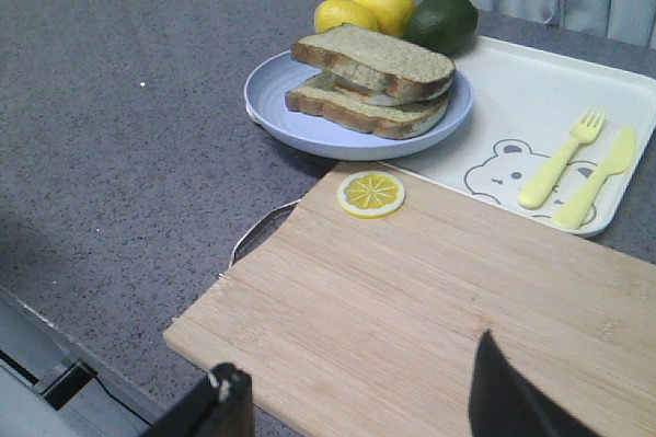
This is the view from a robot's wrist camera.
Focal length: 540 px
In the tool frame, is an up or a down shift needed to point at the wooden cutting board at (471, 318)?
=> down
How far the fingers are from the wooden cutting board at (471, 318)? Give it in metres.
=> 0.273 m
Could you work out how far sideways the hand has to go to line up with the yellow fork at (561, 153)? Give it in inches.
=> right 7.5 in
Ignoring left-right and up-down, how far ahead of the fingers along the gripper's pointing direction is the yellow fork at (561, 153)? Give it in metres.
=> 0.403 m
